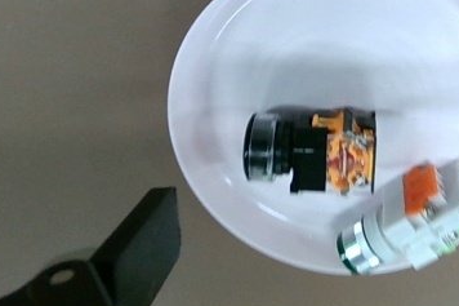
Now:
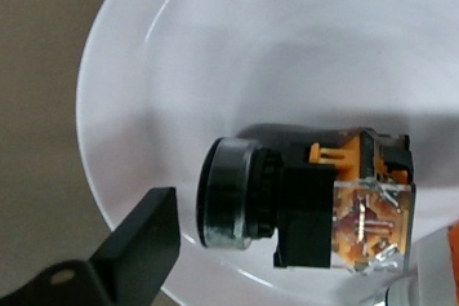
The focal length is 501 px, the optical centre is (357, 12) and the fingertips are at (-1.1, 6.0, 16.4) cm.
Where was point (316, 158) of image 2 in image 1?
[316, 123]
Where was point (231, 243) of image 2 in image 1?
[264, 177]
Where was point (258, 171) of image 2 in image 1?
[280, 132]
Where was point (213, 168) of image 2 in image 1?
[253, 130]
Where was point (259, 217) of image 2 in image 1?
[282, 160]
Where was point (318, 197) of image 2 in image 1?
[317, 148]
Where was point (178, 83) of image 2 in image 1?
[228, 78]
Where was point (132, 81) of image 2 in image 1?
[200, 76]
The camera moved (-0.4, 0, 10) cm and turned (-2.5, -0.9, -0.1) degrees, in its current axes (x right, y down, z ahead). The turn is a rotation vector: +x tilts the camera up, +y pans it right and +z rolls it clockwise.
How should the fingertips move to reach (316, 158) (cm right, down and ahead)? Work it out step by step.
In image 1: (316, 123)
Lens distortion: small
Without the rotation = (316, 123) rotated by (2.5, 0.9, 0.1) degrees = (324, 100)
Shift in y = 100 − 158 = -58 px
Pixels from centre = 100 − 12 = 88 px
Depth = (focal length × move down − pixels from centre × move ahead) ÷ shift = (501 × 0 − 88 × 10) ÷ (-58) = (0 − 880) ÷ (-58) = -880 ÷ (-58) = 15.2 cm
Right of the camera = (x − centre x) × depth ÷ focal length = (316 − 357) × 15.2 ÷ 501 = -1.2 cm
Down from the camera = (y − centre y) × depth ÷ focal length = (158 − 12) × 15.2 ÷ 501 = 4.4 cm
Offset = (right, down, depth) − fingertips = (-1.2, 4.4, 15.2) − (-1.1, 6.0, 16.4) = (-0.1, -1.6, -1.2) cm
Between the fingers? maybe
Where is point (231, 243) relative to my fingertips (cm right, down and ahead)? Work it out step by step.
In image 1: (264, 177)
Lens distortion: small
Without the rotation = (264, 177) rotated by (2.5, 0.9, 0.1) degrees = (273, 153)
Shift in y = 153 − 243 = -90 px
Pixels from centre = 153 − 12 = 141 px
Depth = (focal length × move down − pixels from centre × move ahead) ÷ shift = (501 × 0 − 141 × 10) ÷ (-90) = (0 − 1410) ÷ (-90) = -1410 ÷ (-90) = 15.7 cm
Right of the camera = (x − centre x) × depth ÷ focal length = (231 − 357) × 15.7 ÷ 501 = -3.9 cm
Down from the camera = (y − centre y) × depth ÷ focal length = (243 − 12) × 15.7 ÷ 501 = 7.2 cm
Offset = (right, down, depth) − fingertips = (-3.9, 7.2, 15.7) − (-1.1, 6.0, 16.4) = (-2.8, 1.2, -0.7) cm
Between the fingers? maybe
